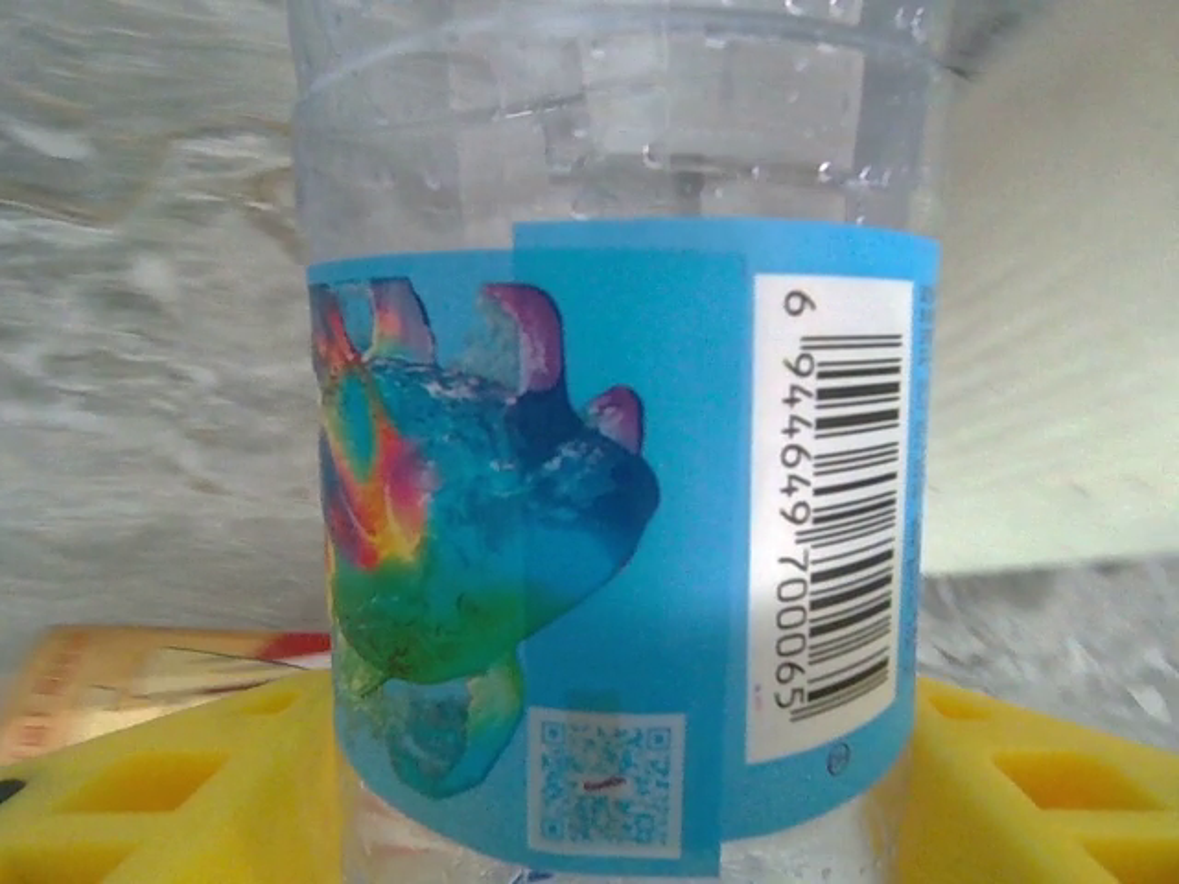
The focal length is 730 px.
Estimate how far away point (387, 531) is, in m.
0.061
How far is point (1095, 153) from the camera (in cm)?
22.2
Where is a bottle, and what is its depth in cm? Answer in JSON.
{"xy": [623, 247], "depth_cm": 5.0}
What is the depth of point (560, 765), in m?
0.056
